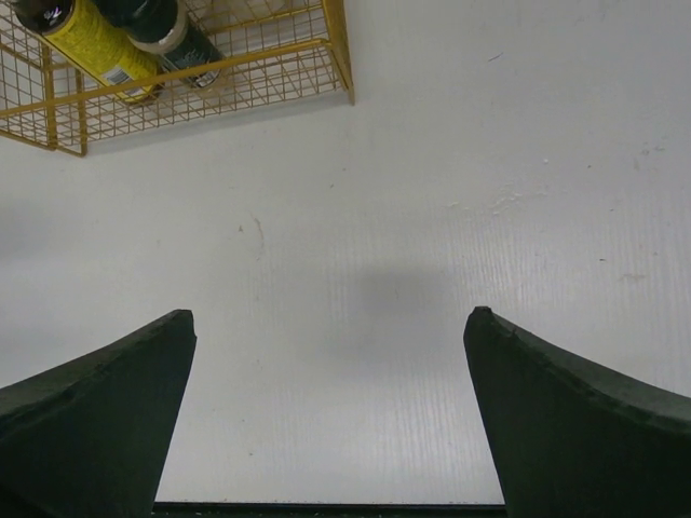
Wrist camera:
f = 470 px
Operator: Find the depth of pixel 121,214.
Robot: 16.3 inches
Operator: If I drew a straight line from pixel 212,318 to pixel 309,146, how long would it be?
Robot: 6.6 inches
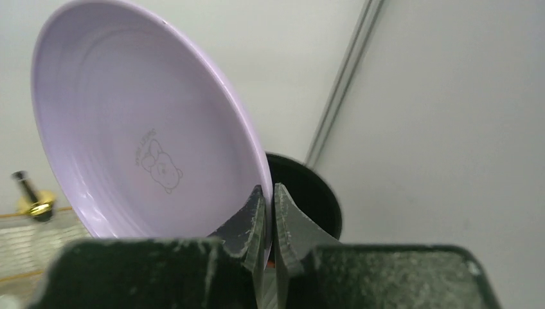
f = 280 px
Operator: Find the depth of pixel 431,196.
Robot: 18.1 inches
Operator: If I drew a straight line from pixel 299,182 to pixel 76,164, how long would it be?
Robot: 12.9 inches
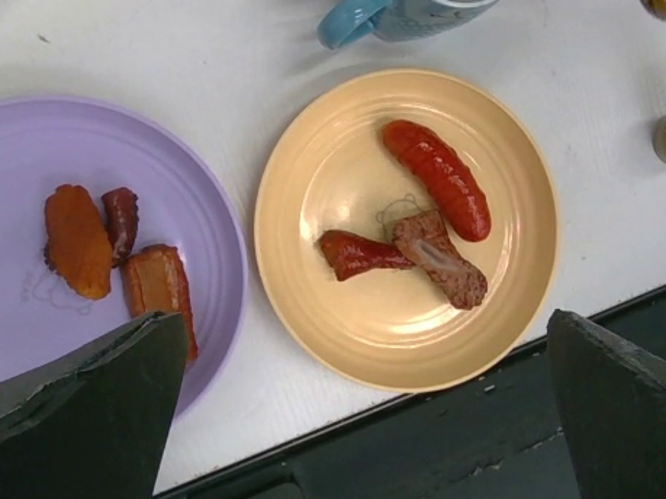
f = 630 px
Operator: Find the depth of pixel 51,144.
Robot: 14.1 inches
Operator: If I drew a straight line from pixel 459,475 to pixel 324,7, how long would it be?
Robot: 12.6 inches
